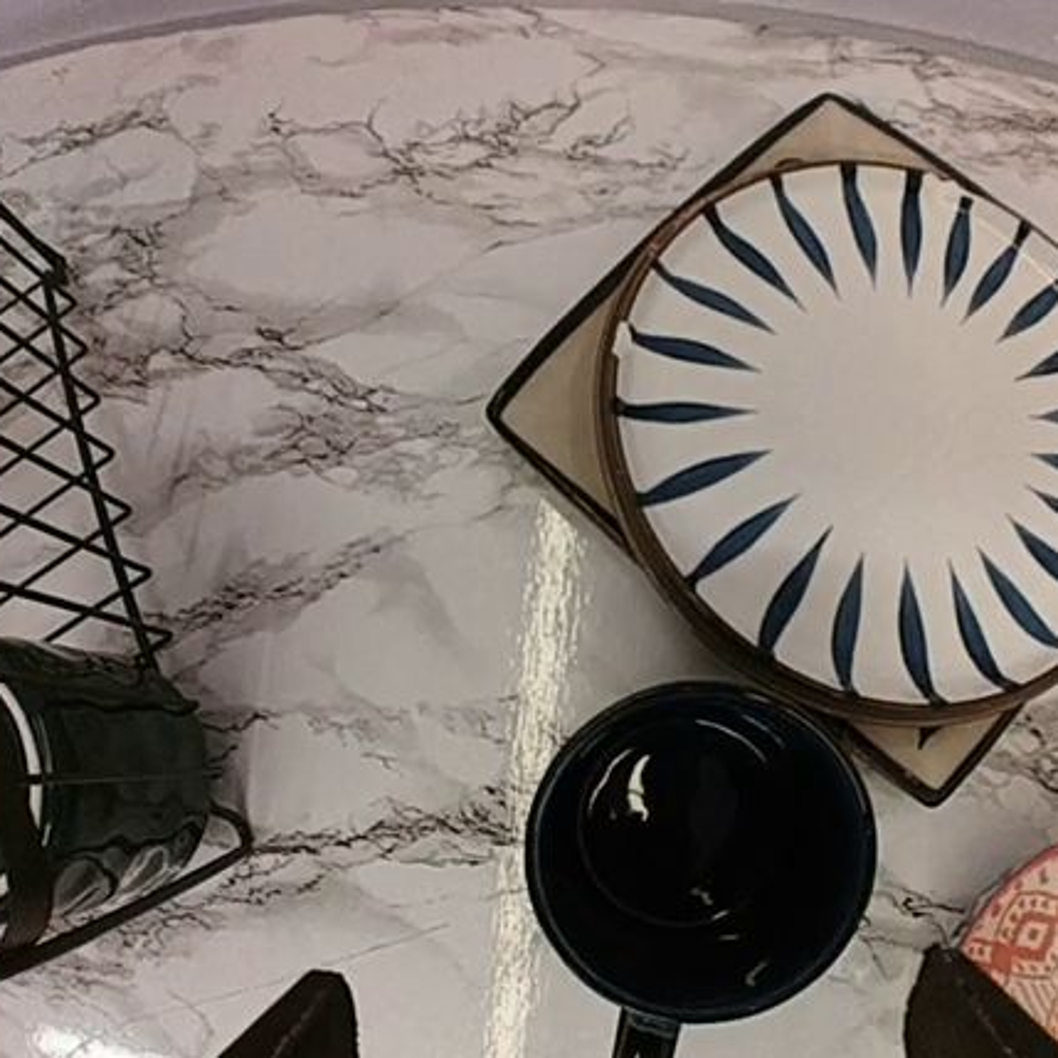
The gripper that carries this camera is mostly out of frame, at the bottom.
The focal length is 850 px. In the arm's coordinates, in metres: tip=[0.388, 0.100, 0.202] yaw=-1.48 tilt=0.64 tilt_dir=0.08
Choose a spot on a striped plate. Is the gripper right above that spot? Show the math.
Striped plate: at (879, 430)
Where the gripper would land: (614, 843)
Gap right in the picture ≈ 0.091 m
Gap up in the picture ≈ 0.138 m
Picture right, in the arm's axes = (cos(yaw), sin(yaw)) = (cos(-1.48), sin(-1.48)) = (0.091, -0.996)
Picture up, in the arm's axes = (-sin(yaw), cos(yaw)) = (0.996, 0.091)
Move = gap right × picture right + gap up × picture up = 0.091 × (0.091, -0.996) + 0.138 × (0.996, 0.091) = (0.146, -0.078) m
Goal = tip + move = (0.388, 0.100) + (0.146, -0.078) = (0.534, 0.022) m
Distance to move = √(0.146² + (-0.078)²) = 0.166 m
Lined up (within 0.02 m)? 0.166 ≥ 0.02, so no
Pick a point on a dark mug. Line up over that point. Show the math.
Dark mug: at (699, 827)
Where the gripper would land: (614, 843)
Gap right in the picture ≈ 0.029 m
Gap up in the picture ≈ 0.005 m
Picture right, in the arm's axes = (cos(yaw), sin(yaw)) = (cos(-1.48), sin(-1.48)) = (0.091, -0.996)
Picture up, in the arm's axes = (-sin(yaw), cos(yaw)) = (0.996, 0.091)
Move = gap right × picture right + gap up × picture up = 0.029 × (0.091, -0.996) + 0.005 × (0.996, 0.091) = (0.008, -0.028) m
Goal = tip + move = (0.388, 0.100) + (0.008, -0.028) = (0.396, 0.072) m
Distance to move = √(0.008² + (-0.028)²) = 0.029 m
Lined up to begin with (within 0.02 m)? 0.029 ≥ 0.02, so no
